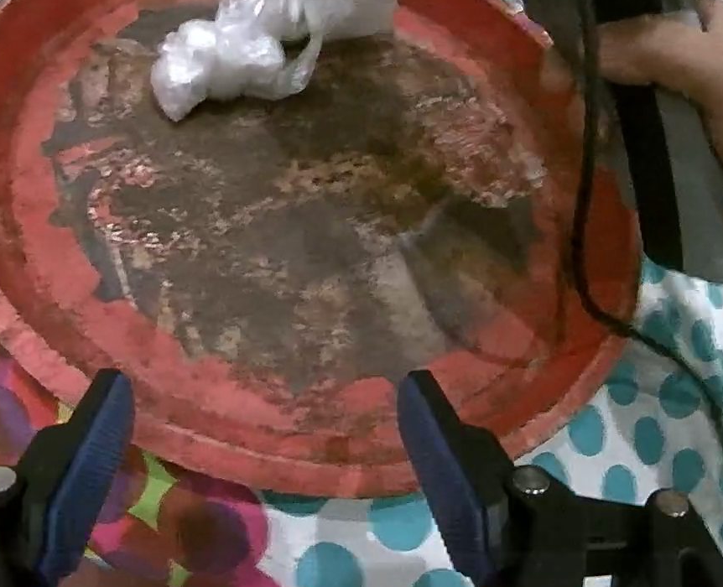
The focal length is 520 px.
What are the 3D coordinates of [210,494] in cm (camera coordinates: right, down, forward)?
(-4.6, 6.6, 15.3)

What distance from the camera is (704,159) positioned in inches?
5.35

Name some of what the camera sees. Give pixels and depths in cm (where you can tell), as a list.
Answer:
- crumpled clear plastic bag (222, 62)
- polka-dot cloth (658, 438): 22.4 cm

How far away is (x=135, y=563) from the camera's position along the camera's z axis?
0.458 ft

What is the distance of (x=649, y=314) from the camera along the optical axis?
25.0cm

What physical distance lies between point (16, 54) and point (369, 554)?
264 mm

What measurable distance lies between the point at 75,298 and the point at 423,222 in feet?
0.495

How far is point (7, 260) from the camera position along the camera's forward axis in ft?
0.518

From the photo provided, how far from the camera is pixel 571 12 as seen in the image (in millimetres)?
138

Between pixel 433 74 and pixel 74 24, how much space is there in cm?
21.1

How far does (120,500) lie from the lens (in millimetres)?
143

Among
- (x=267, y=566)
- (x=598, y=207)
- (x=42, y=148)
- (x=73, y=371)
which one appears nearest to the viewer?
(x=73, y=371)

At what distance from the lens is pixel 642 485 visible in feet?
0.691

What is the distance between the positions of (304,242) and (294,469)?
0.103 metres

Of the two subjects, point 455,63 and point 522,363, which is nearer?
point 522,363

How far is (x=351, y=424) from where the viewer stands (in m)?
0.180

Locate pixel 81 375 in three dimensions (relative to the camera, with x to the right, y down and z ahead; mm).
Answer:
(-72, 23, 120)

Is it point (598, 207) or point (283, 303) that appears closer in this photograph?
point (283, 303)
